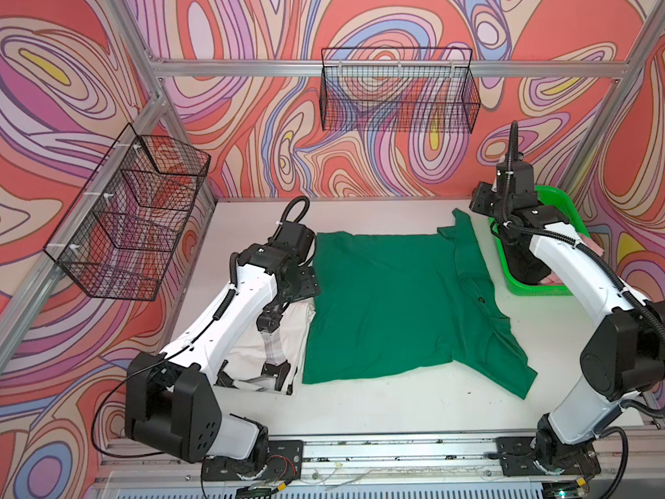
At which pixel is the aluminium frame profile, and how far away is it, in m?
(157, 88), 0.938 m
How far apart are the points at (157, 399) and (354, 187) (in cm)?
91.4
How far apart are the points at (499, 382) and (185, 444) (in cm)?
66.9
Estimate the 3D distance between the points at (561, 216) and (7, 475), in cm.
96.5
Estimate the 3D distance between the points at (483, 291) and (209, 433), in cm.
75.4
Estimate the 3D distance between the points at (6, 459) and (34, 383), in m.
0.108
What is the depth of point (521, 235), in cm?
63.2
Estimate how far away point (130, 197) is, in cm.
81.0
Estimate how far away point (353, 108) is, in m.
1.047
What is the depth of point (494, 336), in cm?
91.4
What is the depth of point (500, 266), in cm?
98.4
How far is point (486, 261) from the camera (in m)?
1.083
